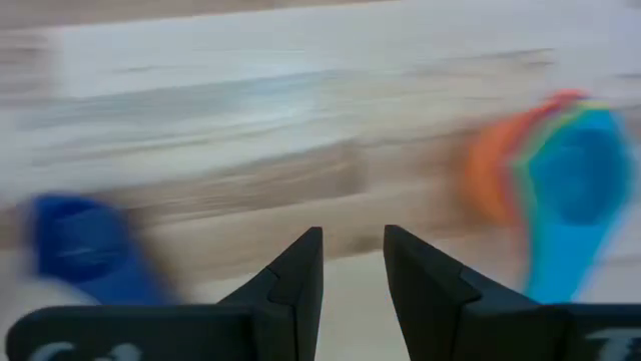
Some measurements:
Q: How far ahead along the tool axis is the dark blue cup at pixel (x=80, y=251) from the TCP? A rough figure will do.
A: ~6 cm
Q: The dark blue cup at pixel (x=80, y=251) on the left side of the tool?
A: yes
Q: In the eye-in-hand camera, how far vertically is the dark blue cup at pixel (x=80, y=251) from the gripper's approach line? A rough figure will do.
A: down: 4 cm
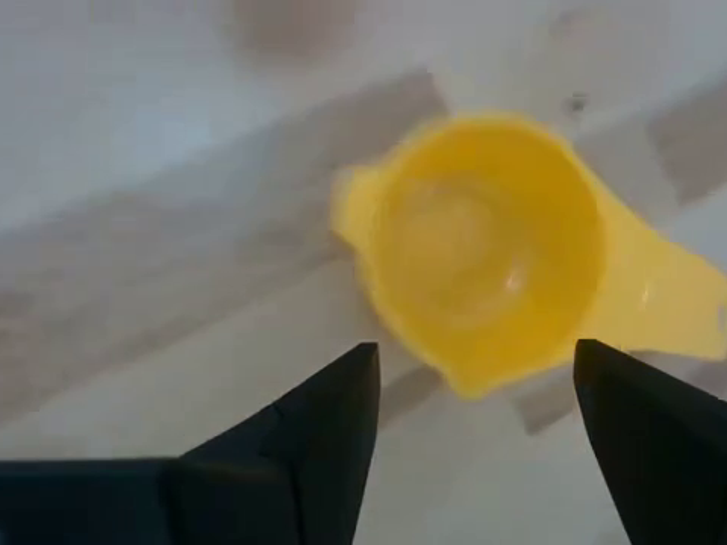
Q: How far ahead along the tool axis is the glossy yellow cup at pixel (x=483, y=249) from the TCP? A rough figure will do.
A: ~6 cm
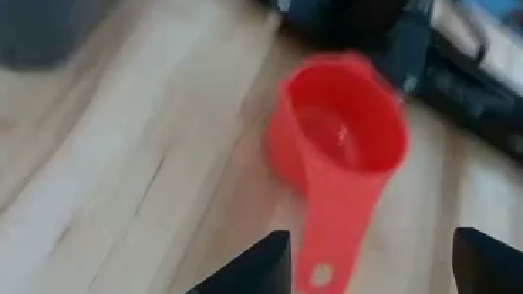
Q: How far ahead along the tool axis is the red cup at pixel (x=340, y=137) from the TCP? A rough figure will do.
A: ~20 cm
